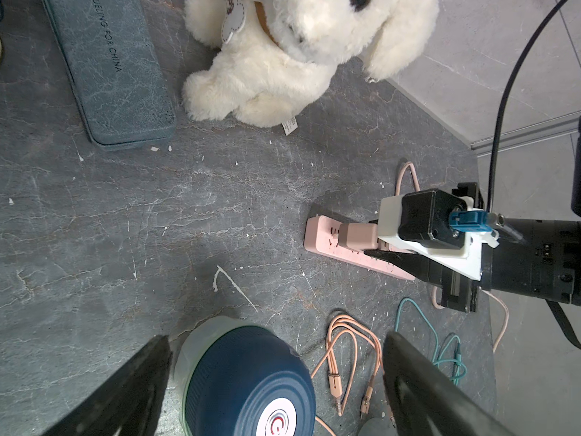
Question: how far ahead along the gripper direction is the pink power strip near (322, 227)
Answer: 20.8 centimetres from the fingertips.

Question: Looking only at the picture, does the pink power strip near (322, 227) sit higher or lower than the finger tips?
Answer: In the picture, the pink power strip near (322, 227) appears higher than the finger tips.

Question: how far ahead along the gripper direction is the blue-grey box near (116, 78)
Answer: 16.1 centimetres from the fingertips.

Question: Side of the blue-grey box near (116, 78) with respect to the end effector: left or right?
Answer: Left, no doubt.

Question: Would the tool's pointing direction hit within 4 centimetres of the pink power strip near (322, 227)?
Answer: no

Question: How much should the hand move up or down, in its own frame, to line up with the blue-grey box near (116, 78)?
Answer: Shift 8.7 centimetres up.

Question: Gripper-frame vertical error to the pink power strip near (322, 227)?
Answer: The gripper should go 7.0 centimetres down.

